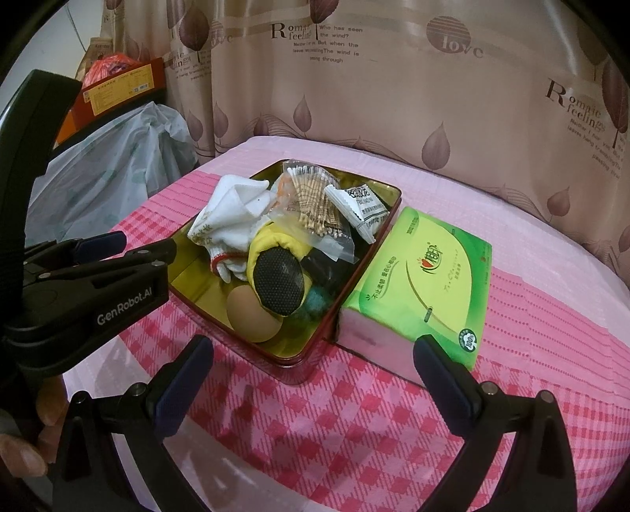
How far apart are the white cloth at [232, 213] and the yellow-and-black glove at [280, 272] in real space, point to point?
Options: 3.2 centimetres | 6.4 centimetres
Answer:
6.4 centimetres
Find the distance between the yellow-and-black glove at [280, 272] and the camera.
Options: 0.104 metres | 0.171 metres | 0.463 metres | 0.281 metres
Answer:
0.171 metres
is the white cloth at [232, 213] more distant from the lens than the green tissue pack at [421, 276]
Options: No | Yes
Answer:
Yes
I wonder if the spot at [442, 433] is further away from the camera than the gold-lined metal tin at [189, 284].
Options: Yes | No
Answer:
No
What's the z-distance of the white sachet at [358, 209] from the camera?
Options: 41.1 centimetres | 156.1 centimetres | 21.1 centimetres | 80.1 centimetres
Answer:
21.1 centimetres
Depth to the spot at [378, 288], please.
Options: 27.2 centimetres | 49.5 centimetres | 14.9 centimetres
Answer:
14.9 centimetres
